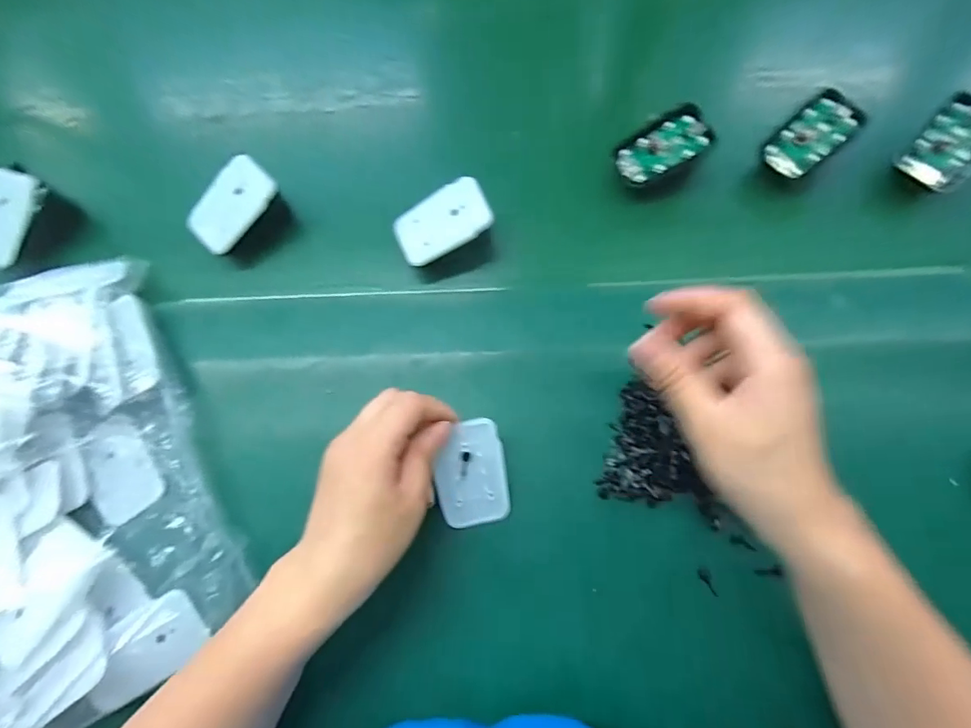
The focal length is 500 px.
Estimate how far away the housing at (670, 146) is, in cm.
38.1
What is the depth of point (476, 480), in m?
0.320
